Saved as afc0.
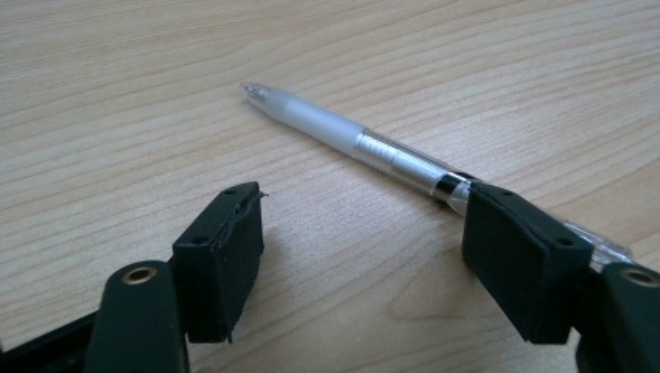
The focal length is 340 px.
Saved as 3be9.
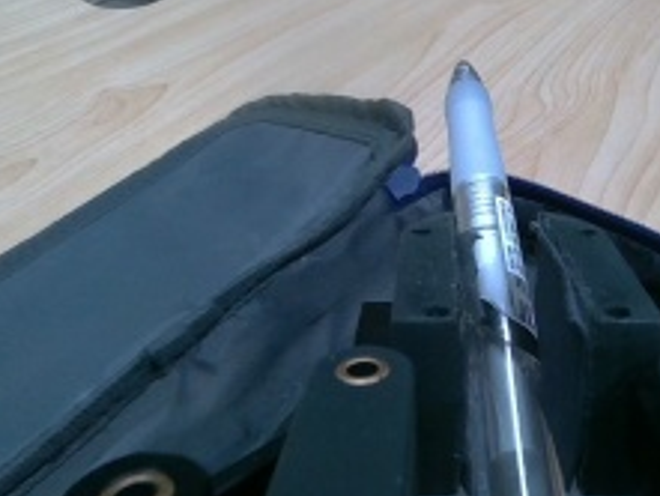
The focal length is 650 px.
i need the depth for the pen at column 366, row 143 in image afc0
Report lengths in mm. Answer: About 118 millimetres.
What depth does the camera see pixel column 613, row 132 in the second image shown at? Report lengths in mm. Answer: Looks like 291 millimetres.
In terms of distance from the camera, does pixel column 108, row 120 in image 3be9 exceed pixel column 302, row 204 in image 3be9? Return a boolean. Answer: true
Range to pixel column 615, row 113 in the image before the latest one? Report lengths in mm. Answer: Close to 136 millimetres.
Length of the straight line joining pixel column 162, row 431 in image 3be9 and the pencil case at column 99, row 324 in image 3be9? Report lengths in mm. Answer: It comes to 36 millimetres.
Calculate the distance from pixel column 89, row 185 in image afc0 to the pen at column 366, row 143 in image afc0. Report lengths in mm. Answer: It's about 99 millimetres.
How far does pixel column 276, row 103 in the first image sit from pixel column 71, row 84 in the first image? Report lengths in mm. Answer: About 93 millimetres.
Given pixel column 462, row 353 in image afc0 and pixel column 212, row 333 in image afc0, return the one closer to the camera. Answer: Should be pixel column 212, row 333 in image afc0.
